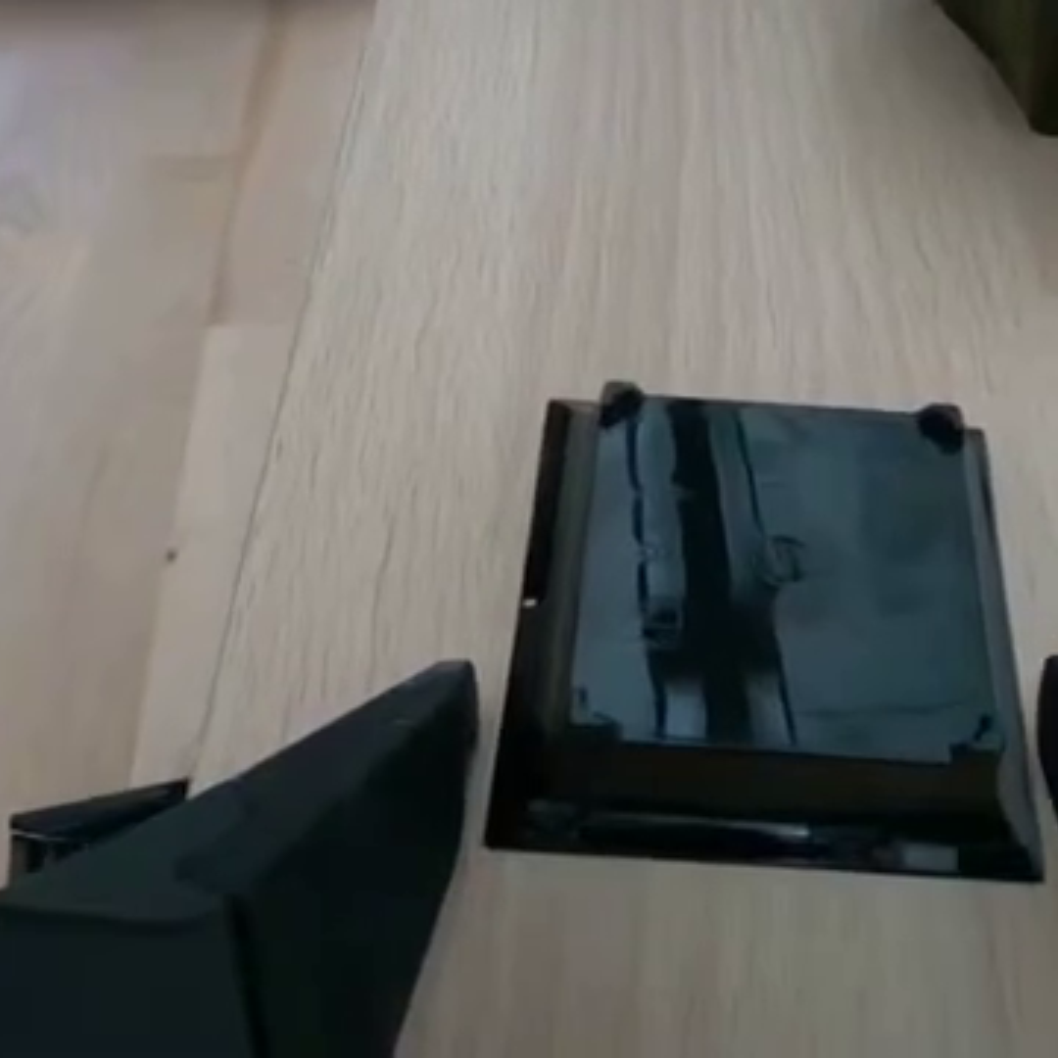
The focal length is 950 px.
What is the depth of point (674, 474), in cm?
11.4
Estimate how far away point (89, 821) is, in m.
0.229
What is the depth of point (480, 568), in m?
0.115
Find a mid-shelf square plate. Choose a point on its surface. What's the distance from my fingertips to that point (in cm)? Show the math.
Where the fingertips would meet: at (748, 698), depth ≈ 10.9 cm
Mid-shelf square plate: at (774, 636), depth ≈ 10.3 cm
Ahead = object depth − fingertip depth = 10.3 − 10.9 = -0.6 cm
Right of the fingertips ≈ 0.2 cm
Down from the fingertips ≈ -0.8 cm
Total distance = √(ahead² + right² + down²) = √((-0.6)² + 0.2² + (-0.8)²) = 1.0 cm
